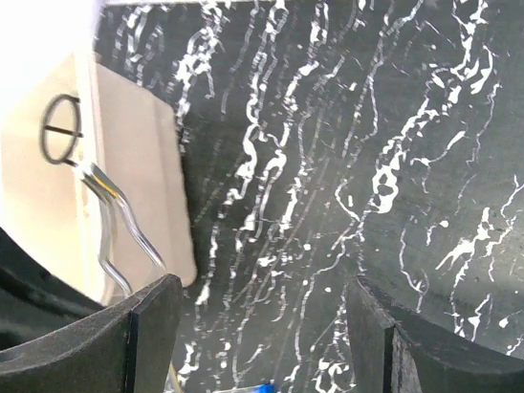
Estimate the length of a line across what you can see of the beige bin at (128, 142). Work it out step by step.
Physical size: about 20.8 cm
Edge pixels: (3, 191), (180, 166)
Apparent size = sqrt((180 - 3)^2 + (191 - 166)^2) = 179 px
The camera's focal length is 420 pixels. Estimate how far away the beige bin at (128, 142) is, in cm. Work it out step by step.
Depth = focal length * physical size / apparent size = 420 * 20.8 / 179 = 48.8 cm
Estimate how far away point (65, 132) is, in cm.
52.7
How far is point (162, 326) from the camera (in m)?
0.125
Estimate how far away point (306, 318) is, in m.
0.419
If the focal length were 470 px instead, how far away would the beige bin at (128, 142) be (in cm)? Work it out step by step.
Depth = focal length * physical size / apparent size = 470 * 20.8 / 179 = 54.6 cm
